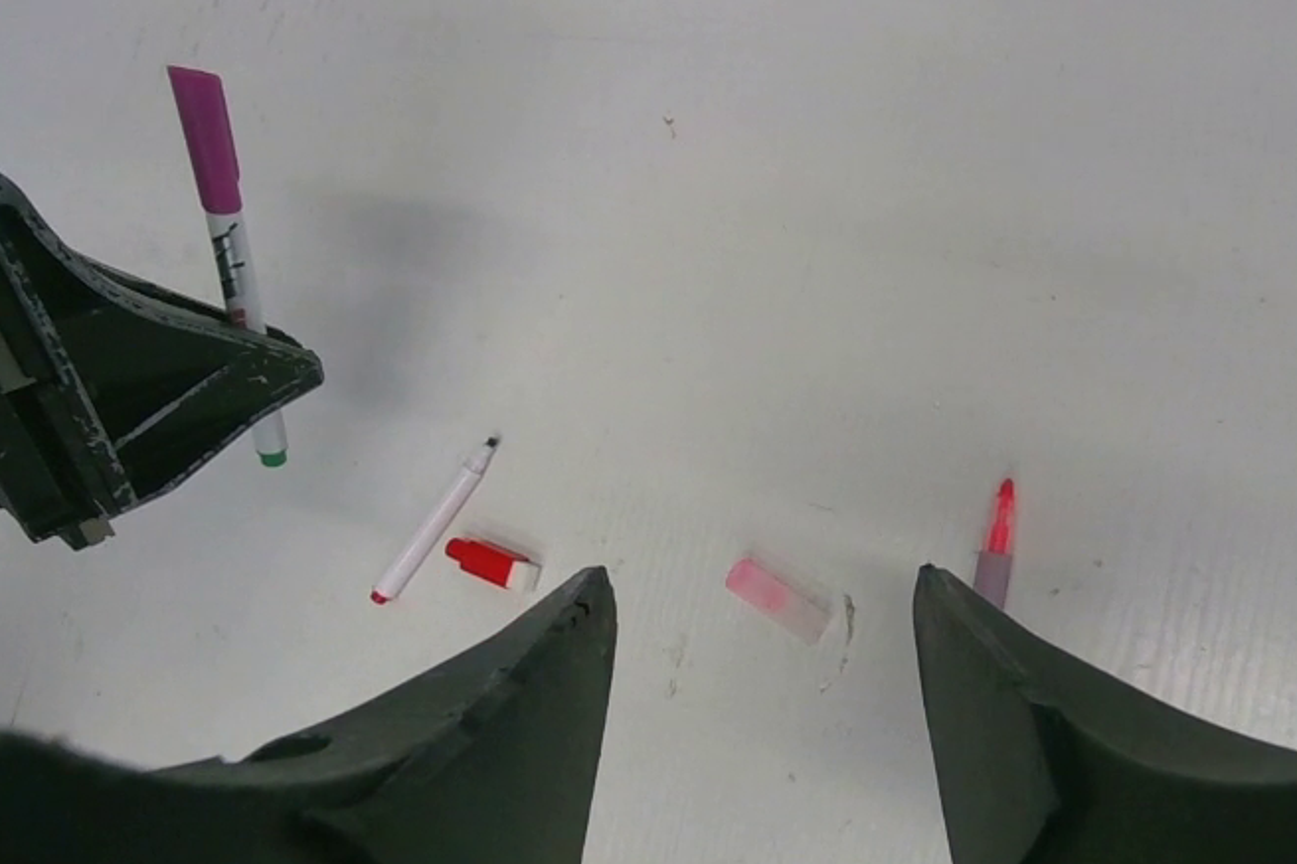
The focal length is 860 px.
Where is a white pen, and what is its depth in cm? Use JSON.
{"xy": [449, 505], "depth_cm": 35.7}
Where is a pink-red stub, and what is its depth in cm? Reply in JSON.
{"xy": [758, 584], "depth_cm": 30.9}
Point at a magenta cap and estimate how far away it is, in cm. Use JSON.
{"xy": [198, 97], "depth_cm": 23.9}
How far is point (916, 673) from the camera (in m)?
0.29
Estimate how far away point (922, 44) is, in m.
0.32
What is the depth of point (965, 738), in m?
0.11
